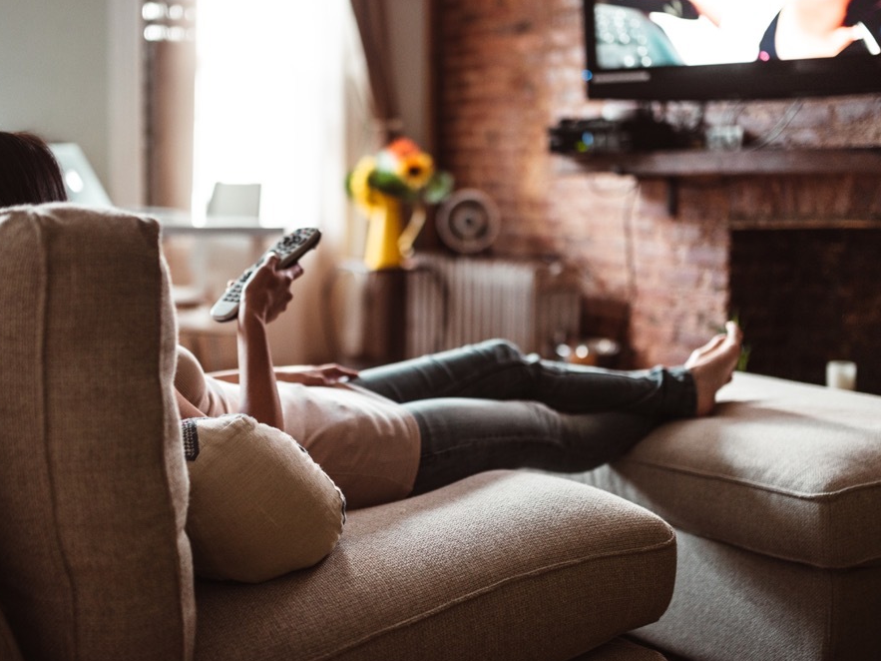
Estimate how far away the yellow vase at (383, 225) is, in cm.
480.9
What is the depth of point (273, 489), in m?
1.27
